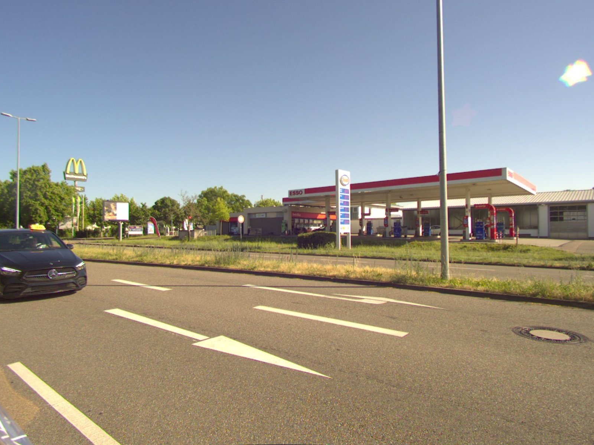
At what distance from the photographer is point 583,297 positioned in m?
6.94

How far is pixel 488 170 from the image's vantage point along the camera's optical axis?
102 ft

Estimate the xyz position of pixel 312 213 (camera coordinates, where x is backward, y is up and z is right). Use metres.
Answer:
(-58.15, 1.41, 2.38)

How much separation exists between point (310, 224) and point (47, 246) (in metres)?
49.2

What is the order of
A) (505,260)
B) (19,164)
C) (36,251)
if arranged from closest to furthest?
1. (36,251)
2. (505,260)
3. (19,164)

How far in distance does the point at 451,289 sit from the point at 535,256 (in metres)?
17.4

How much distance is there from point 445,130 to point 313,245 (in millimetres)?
23100

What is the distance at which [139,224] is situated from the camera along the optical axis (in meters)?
66.4

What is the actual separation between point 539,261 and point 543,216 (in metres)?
35.2

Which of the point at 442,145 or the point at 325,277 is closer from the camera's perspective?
the point at 442,145

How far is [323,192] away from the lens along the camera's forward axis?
41.6 m

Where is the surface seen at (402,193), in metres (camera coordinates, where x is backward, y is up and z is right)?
(-39.41, 2.96, 11.07)

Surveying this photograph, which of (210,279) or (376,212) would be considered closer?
(210,279)

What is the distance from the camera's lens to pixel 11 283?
7643 millimetres

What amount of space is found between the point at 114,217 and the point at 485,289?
53.6 metres

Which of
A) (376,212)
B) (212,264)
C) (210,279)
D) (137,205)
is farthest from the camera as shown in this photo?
(376,212)

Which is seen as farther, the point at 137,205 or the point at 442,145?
the point at 137,205

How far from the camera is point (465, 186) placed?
35.2 meters

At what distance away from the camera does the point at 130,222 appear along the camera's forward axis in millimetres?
66078

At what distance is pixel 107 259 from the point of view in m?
16.5

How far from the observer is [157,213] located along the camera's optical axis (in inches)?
2714

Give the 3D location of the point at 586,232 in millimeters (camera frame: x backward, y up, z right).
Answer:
(-46100, -1175, 34845)

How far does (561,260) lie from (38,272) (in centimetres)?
2377
